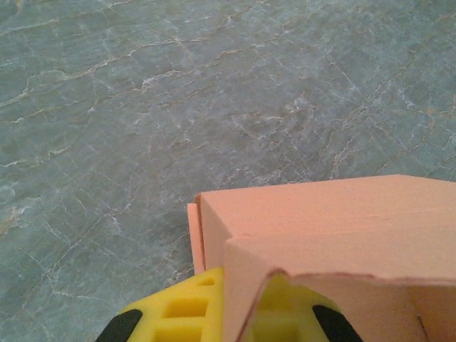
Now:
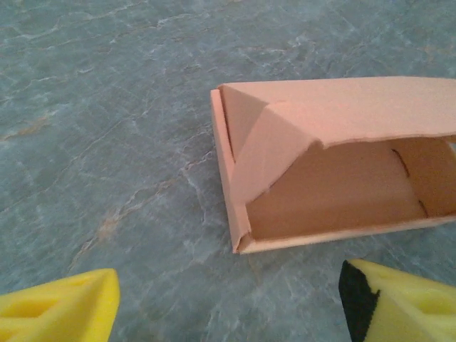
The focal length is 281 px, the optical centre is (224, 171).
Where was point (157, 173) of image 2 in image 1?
[142, 287]
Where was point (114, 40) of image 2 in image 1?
[92, 109]
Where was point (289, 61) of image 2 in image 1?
[287, 132]
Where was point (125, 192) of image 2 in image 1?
[105, 314]
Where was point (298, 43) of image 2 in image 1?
[297, 108]
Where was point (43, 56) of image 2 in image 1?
[10, 132]
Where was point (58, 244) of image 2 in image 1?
out of view
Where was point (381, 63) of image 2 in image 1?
[383, 131]
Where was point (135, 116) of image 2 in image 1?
[116, 211]
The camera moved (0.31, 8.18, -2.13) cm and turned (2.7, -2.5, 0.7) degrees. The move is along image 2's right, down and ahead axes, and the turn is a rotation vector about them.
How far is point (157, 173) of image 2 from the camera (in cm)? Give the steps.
Match in image 1: (142, 287)
Lens distortion: small
With the camera's turn undone = (142, 287) rotated by (-2.7, 2.5, -0.7) degrees = (155, 302)
Disparity in y = 302 - 173 = 129 px
Pixels from centre = 302 - 171 = 131 px
Depth = (focal length * move down - pixels from centre * move ahead) / disparity = (281 * 8.18 - 131 * (-2.13)) / 129 = (2298.58 - (-279.03)) / 129 = 2577.61 / 129 = 20.0 cm
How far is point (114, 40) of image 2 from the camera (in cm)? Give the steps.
Match in image 1: (92, 109)
Lens distortion: small
With the camera's turn undone = (92, 109) rotated by (-2.7, 2.5, -0.7) degrees = (107, 125)
Disparity in y = 125 - 40 = 85 px
Pixels from centre = 125 - 171 = -46 px
Depth = (focal length * move down - pixels from centre * move ahead) / disparity = (281 * 8.18 - (-46) * (-2.13)) / 85 = (2298.58 - 97.98) / 85 = 2200.6 / 85 = 25.9 cm
